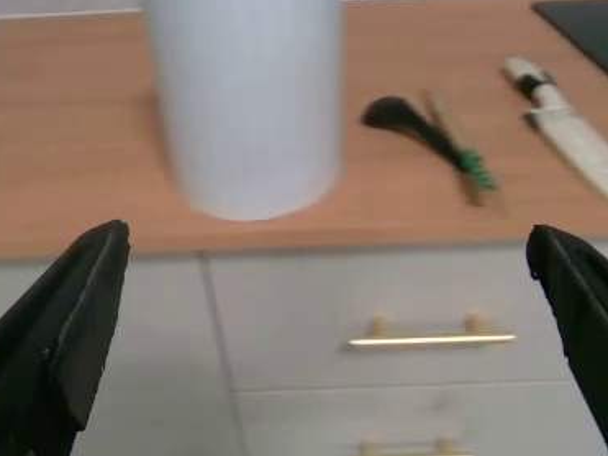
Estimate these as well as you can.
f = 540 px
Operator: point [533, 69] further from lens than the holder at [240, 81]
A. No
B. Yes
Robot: B
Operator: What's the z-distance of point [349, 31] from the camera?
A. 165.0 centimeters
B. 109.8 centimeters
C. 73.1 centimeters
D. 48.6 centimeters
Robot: C
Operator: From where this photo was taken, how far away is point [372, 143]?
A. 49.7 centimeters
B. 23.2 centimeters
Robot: A
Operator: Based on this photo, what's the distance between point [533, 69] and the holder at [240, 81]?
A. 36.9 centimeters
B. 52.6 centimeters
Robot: A
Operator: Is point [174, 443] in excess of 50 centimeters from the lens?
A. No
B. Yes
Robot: B
